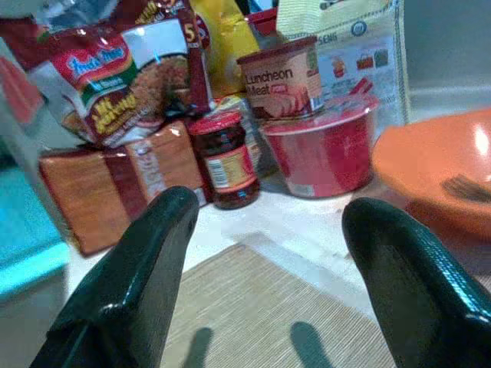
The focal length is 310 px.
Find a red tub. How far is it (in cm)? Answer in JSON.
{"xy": [321, 151], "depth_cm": 30.6}
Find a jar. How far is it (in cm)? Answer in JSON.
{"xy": [219, 133], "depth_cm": 33.9}
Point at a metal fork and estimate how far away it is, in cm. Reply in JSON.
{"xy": [459, 187], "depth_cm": 25.9}
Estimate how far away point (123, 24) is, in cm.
32.0
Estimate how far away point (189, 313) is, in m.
0.23
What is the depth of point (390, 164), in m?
0.24
